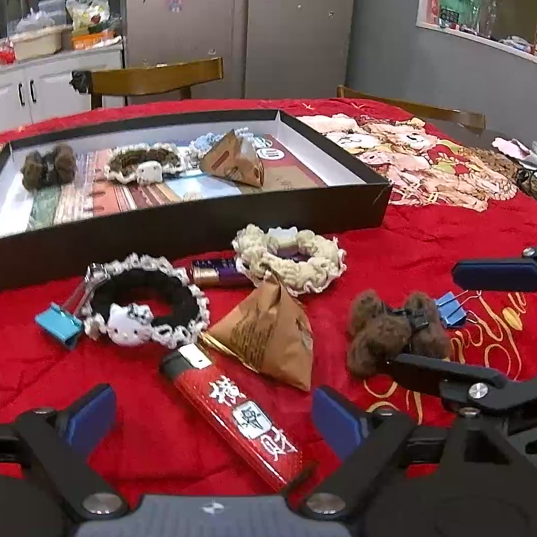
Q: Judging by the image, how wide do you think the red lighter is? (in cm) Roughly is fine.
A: About 2 centimetres
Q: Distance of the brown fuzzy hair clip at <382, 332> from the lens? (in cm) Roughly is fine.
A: About 17 centimetres
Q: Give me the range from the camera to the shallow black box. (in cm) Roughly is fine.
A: About 22 centimetres
